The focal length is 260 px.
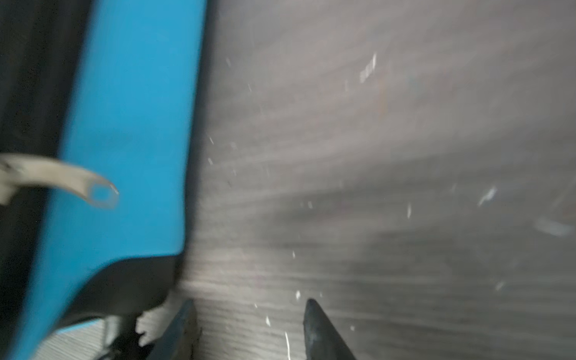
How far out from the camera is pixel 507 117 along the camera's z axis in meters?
0.108

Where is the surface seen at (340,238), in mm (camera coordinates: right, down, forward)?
(23, 25, 126)

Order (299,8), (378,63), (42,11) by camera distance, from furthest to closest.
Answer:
(299,8) → (378,63) → (42,11)

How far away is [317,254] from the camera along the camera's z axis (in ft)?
0.423

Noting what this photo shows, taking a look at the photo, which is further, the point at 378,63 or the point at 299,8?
the point at 299,8

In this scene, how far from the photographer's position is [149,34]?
133 mm

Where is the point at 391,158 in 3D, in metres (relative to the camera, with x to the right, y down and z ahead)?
(0.045, -0.010, 0.122)

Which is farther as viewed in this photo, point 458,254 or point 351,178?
point 351,178

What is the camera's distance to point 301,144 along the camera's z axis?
0.144 metres

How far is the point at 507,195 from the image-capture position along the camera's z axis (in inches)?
4.09

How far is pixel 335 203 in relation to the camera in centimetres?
13.0

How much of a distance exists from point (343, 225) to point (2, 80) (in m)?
0.143

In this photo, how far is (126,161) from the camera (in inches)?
4.76

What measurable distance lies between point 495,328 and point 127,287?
0.498 feet

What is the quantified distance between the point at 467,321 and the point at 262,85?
0.143 metres

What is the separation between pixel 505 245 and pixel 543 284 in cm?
1.3

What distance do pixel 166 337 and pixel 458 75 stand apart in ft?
0.464

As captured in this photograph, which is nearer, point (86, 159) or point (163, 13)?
point (86, 159)

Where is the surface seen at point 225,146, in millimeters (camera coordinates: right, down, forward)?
(-43, -21, 168)

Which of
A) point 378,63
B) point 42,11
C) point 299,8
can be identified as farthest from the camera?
point 299,8

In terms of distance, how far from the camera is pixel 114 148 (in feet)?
0.379

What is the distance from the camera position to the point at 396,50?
0.426 ft

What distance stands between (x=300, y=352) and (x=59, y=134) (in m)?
0.138
